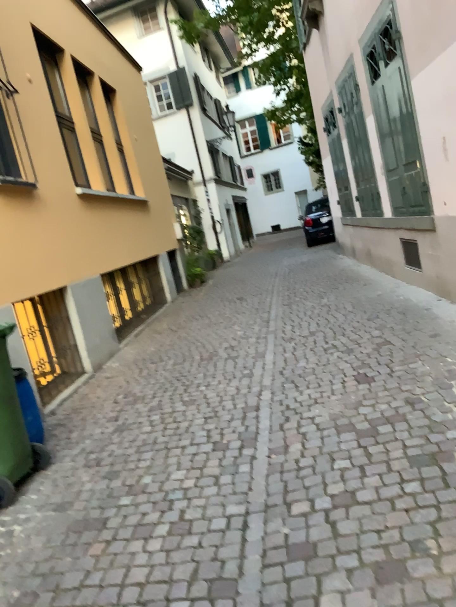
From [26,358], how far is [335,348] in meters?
2.62

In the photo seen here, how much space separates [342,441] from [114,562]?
1341 mm

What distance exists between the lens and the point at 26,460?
3.15 m

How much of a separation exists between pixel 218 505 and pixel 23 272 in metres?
3.05

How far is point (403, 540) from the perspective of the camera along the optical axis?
1.93 metres

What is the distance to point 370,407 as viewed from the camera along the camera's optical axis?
3.15 metres

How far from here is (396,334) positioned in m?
4.52

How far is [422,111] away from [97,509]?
4.12 meters

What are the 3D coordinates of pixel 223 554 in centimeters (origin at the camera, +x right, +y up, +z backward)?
(-2, -108, -212)

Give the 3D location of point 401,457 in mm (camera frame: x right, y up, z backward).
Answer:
(860, -793, -2498)

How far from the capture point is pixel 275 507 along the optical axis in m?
2.37

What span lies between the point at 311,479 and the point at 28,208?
12.1ft

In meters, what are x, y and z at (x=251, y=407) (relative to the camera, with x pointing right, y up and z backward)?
(0.18, -0.80, -3.67)

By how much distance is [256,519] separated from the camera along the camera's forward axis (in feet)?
7.59

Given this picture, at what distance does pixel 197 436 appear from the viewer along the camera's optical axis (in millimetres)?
3352

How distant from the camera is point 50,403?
4.77 meters

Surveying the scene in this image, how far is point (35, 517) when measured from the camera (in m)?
2.72

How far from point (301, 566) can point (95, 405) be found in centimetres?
286
